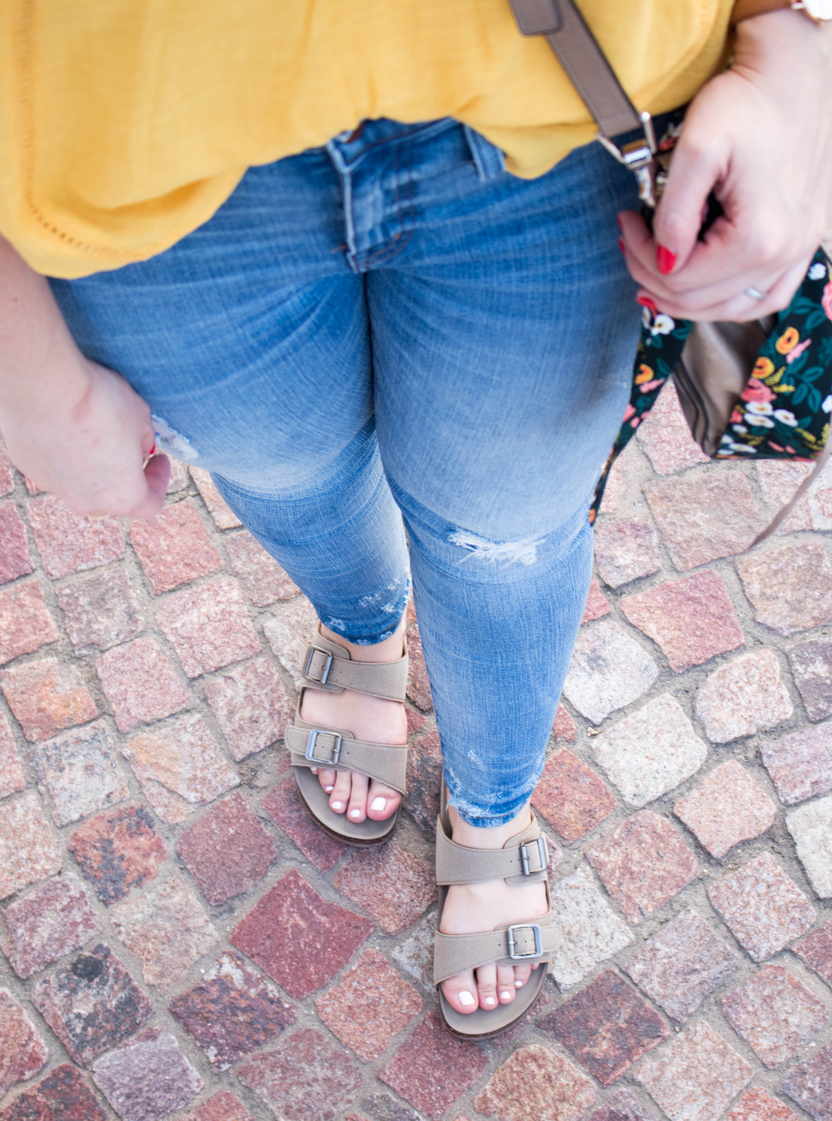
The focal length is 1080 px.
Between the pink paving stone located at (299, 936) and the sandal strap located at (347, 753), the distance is 15 cm.
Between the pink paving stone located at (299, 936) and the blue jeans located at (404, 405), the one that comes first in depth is the blue jeans.
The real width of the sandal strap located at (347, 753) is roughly 3 cm.
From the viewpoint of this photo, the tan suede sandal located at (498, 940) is 86 cm away.
